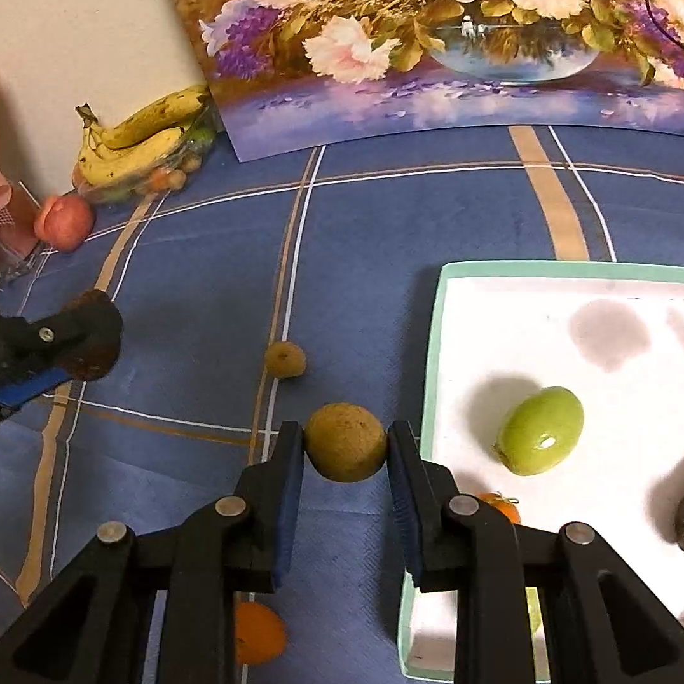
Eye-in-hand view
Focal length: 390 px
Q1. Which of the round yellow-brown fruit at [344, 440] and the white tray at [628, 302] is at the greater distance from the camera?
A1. The farther one is the white tray.

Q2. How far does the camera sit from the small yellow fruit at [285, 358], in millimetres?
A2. The depth is 237 millimetres.

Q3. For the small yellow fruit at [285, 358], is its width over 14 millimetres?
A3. Yes.

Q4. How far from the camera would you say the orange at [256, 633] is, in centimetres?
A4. Around 15.2 centimetres.

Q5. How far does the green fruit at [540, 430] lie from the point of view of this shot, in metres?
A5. That's 0.159 metres.

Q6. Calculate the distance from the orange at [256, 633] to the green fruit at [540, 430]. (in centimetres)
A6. That's roughly 17.4 centimetres.

